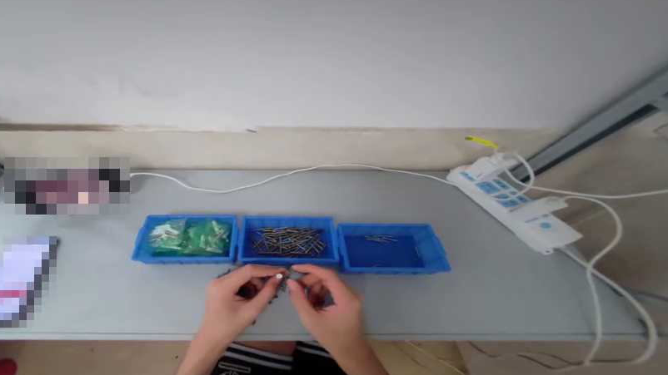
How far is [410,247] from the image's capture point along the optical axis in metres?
0.472

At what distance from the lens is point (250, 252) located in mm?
390

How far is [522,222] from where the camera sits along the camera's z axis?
53.8cm

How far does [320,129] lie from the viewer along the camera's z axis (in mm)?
473

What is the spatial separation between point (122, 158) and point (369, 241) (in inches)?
19.84

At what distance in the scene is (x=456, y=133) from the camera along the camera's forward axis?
549mm

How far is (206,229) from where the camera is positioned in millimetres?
373

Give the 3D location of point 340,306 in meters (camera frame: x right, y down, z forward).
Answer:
(0.005, 0.179, 0.294)

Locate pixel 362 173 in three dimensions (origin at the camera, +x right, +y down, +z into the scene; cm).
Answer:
(5.1, -3.6, 57.4)

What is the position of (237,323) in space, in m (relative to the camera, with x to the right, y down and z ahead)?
(-0.111, 0.211, 0.276)

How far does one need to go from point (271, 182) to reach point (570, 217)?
655 mm

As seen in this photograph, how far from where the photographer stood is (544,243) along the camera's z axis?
52.9cm

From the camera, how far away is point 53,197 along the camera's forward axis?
0.337 m

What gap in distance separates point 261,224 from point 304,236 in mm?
78

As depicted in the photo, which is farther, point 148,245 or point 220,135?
point 220,135

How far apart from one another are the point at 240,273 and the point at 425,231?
0.980ft

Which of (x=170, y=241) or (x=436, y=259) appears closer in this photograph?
(x=170, y=241)

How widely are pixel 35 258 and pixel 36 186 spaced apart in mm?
153

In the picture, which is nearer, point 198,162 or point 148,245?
point 148,245

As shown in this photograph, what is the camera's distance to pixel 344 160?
1.737ft

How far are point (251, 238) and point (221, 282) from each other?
0.134 m
